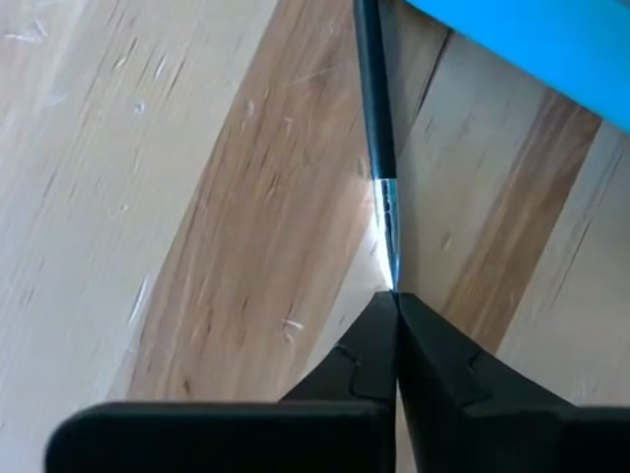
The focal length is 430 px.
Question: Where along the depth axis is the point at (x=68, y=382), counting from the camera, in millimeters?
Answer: approximately 113 mm

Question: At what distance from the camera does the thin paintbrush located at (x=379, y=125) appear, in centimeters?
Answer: approximately 9.9 cm

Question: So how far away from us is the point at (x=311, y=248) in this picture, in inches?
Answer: approximately 4.1 in

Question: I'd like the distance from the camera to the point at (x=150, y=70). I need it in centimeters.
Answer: approximately 10.6 cm

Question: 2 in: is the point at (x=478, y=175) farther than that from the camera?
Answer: yes

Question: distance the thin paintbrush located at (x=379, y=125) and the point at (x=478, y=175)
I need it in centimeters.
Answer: approximately 2.7 cm

